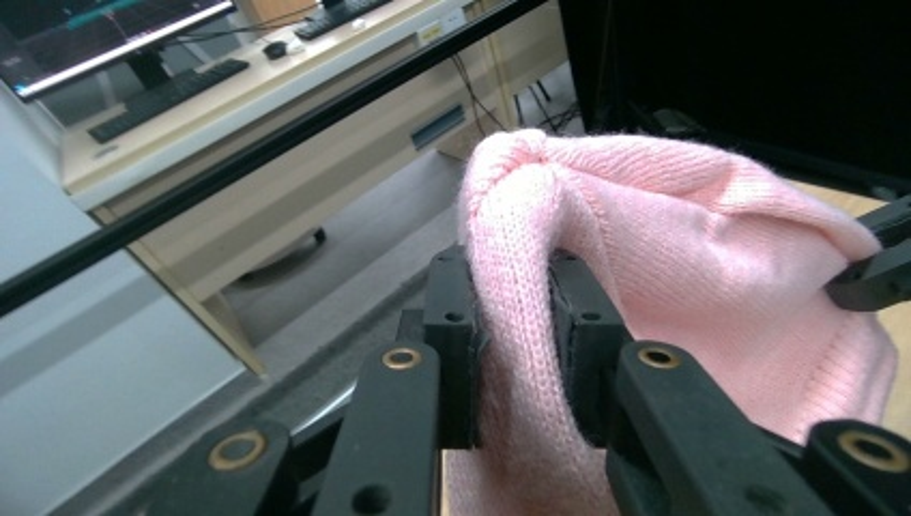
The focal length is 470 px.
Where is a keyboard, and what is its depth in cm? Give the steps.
Position in the image: (188, 82)
Edges: (90, 135), (233, 60)
Apparent size = sqrt((233 - 90)^2 + (135 - 60)^2) = 161 px
True size ≈ 42.6 cm
Depth = focal length * true size / apparent size = 470 * 42.6 / 161 = 124.4 cm
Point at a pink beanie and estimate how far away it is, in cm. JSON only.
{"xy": [712, 250], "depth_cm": 15.2}
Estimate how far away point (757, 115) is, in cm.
128.3
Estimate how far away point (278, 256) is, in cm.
177.1
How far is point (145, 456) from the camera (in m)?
1.276
